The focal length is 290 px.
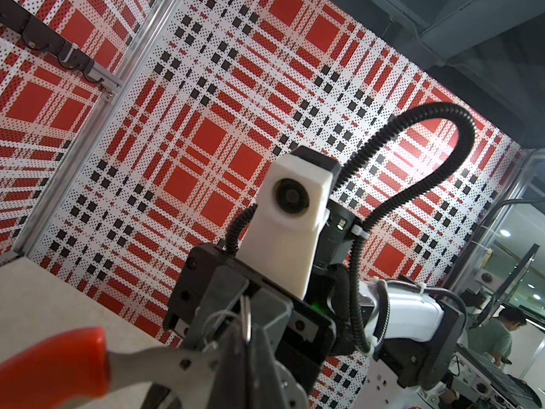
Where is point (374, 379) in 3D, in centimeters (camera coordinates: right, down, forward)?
(15.6, 25.3, 49.1)

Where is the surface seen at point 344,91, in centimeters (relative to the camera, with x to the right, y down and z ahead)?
(18.8, -28.3, 77.1)

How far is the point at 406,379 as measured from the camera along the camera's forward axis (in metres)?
0.45

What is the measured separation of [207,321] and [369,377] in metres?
0.45

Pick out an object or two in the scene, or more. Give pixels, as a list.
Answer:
- red segment (29, 390)

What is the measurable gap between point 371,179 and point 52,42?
74.9 cm

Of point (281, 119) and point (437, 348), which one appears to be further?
point (281, 119)

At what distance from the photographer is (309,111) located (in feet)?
2.51

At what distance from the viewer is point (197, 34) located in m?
0.70

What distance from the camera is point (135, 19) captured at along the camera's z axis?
60.1 centimetres

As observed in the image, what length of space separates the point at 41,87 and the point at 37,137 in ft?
0.39

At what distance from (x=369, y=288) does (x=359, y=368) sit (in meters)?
0.62

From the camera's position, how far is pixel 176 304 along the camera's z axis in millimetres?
187

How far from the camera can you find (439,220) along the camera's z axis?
0.86m

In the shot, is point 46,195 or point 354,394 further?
point 354,394

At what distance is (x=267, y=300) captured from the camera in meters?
0.16

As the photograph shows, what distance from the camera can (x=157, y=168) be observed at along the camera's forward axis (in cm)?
72.9

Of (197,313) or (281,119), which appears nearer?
(197,313)
